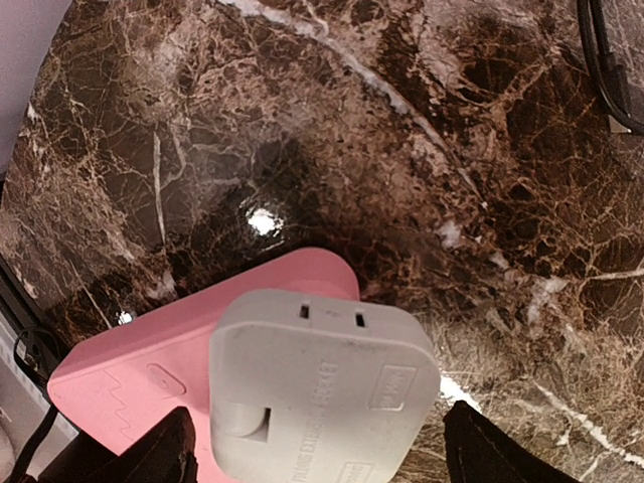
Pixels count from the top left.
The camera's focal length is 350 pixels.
To bring the fingertips to the white plug adapter, the gripper must move 0.000 m to the right, 0.029 m up and 0.009 m back.
